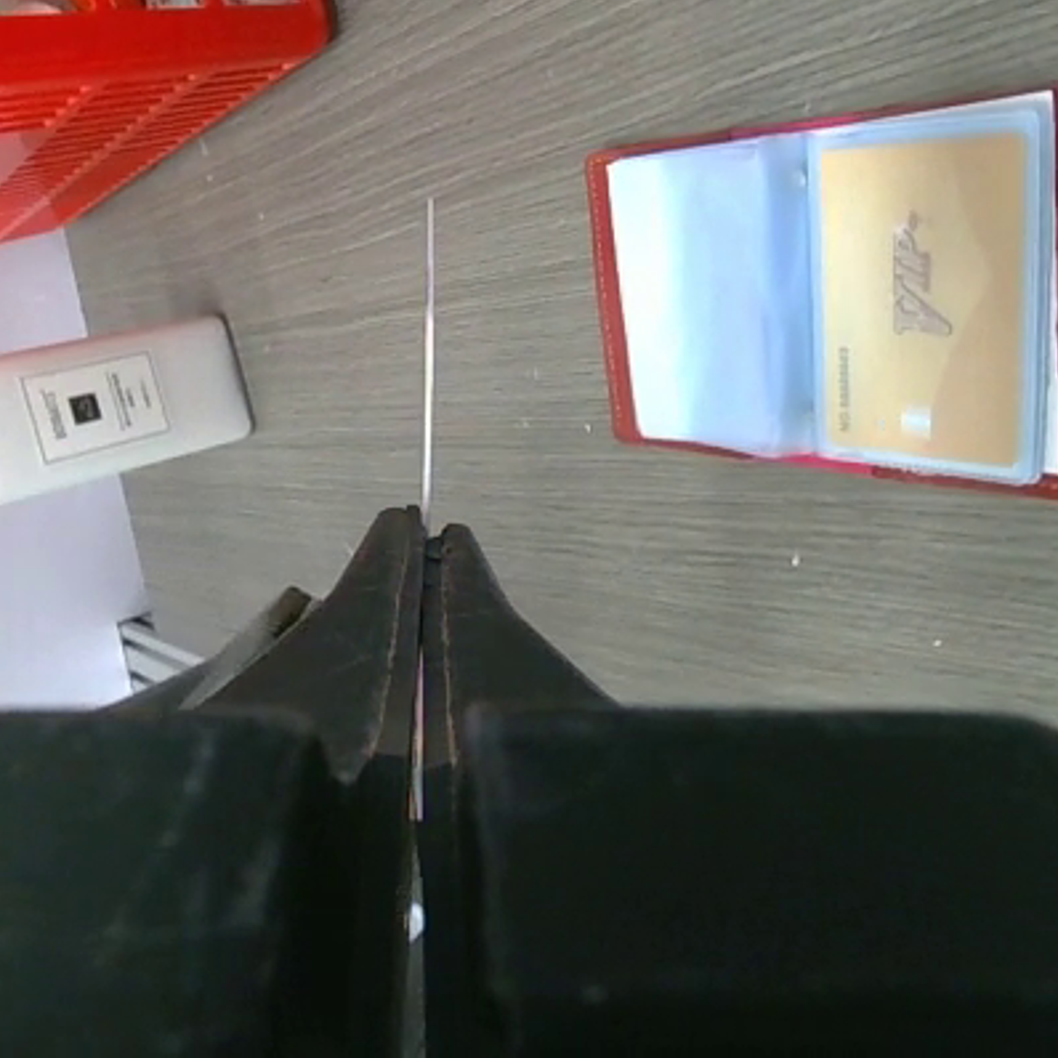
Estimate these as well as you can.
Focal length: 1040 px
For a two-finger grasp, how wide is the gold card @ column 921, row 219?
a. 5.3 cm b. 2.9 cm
a
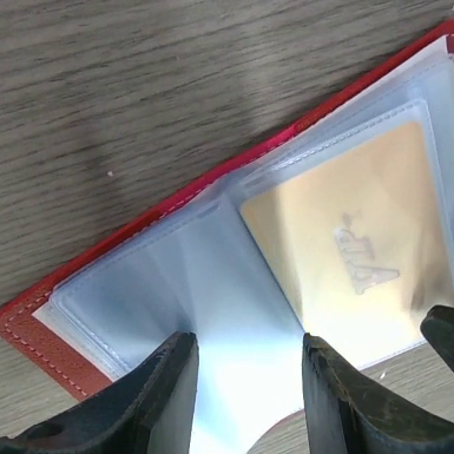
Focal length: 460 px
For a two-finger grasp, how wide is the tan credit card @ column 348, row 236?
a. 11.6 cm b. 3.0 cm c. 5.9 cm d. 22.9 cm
c
